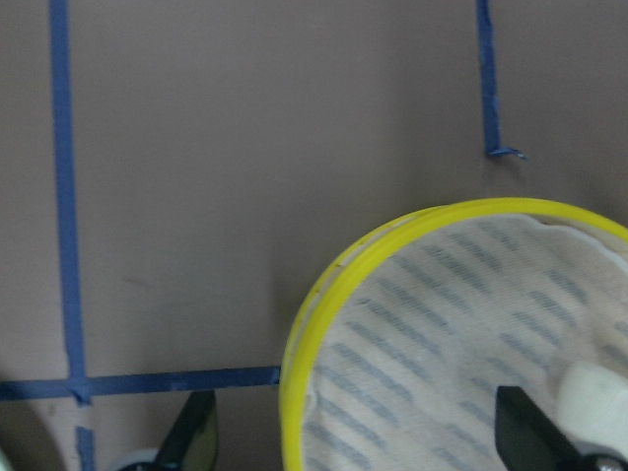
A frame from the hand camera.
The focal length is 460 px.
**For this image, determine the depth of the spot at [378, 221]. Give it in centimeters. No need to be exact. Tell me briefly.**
Roughly 27 centimetres from the viewpoint.

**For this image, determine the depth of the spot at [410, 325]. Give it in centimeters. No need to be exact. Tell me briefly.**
Roughly 24 centimetres from the viewpoint.

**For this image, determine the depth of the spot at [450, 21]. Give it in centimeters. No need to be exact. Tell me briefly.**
Roughly 28 centimetres from the viewpoint.

